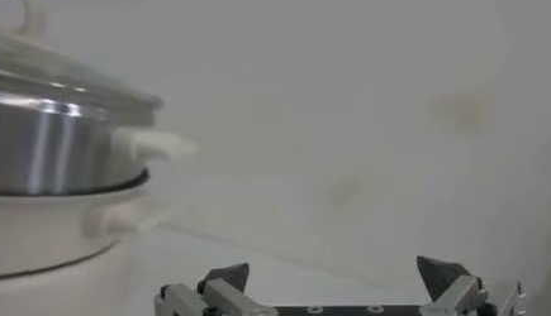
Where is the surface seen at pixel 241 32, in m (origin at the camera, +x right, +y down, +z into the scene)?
(-0.054, -0.206, 0.699)

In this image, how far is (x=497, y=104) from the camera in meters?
0.668

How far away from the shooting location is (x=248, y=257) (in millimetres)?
673

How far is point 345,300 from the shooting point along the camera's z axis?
592mm

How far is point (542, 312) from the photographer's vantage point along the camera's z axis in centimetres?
68.2

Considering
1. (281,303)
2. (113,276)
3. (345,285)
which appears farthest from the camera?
(345,285)

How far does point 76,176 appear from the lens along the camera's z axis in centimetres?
31.1

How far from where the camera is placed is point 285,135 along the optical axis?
69.8cm

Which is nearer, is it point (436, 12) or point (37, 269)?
point (37, 269)

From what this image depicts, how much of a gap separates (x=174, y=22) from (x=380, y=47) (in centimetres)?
34.1

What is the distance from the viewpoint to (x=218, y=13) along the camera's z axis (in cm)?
70.1

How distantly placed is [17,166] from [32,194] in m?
0.021

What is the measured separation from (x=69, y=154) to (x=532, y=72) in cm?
68.9

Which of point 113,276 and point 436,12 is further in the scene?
point 436,12

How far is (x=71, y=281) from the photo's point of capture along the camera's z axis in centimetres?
33.0

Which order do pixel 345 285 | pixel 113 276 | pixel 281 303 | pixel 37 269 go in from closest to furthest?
pixel 37 269 → pixel 113 276 → pixel 281 303 → pixel 345 285

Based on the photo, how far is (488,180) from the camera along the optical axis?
2.220 ft

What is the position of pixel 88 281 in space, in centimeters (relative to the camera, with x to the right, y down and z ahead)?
(-14.9, 9.9, 34.6)

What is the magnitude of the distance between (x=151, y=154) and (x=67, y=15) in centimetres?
51.2

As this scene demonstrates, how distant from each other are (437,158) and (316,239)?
247 millimetres

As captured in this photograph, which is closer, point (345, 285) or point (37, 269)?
point (37, 269)

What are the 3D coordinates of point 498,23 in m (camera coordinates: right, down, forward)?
(0.367, -0.223, 0.659)

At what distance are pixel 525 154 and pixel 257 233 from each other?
47.3cm
